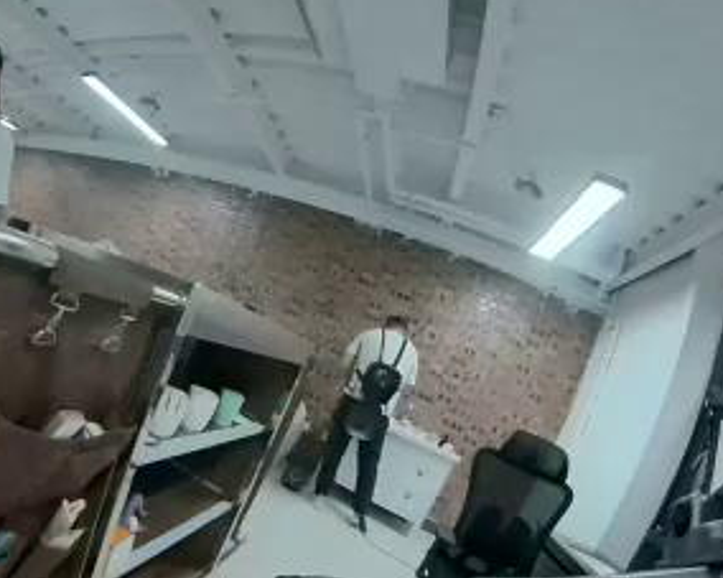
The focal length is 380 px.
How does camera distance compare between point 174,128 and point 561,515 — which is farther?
point 174,128

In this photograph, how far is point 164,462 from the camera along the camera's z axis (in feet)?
3.63

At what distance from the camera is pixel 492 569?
4.827 feet

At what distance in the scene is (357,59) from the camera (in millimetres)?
1985

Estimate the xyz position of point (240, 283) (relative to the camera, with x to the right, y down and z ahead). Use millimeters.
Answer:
(-1158, -75, 3648)

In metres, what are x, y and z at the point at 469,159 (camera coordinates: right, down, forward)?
(0.780, -0.929, 2.840)

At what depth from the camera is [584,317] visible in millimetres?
3553

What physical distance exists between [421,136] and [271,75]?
3.969ft

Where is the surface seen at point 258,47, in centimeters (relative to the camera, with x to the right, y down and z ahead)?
(-64.1, -176.4, 258.9)

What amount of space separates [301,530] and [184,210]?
344.5 centimetres

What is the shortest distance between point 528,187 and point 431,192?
112.6 cm

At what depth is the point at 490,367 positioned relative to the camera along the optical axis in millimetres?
3435

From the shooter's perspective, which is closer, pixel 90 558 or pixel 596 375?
pixel 90 558

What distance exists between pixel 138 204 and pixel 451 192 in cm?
332.0

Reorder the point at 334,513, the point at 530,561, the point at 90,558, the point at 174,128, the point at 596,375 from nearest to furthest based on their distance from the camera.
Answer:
the point at 90,558
the point at 530,561
the point at 334,513
the point at 596,375
the point at 174,128

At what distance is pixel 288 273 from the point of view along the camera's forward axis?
3.67 meters

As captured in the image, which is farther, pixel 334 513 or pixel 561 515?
pixel 334 513

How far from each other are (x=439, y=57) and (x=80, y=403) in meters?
2.04

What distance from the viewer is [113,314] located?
1.248 ft

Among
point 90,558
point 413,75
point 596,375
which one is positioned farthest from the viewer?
point 596,375

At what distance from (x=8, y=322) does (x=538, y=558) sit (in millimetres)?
2119

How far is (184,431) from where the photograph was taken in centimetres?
72.4

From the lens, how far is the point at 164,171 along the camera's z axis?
13.435ft
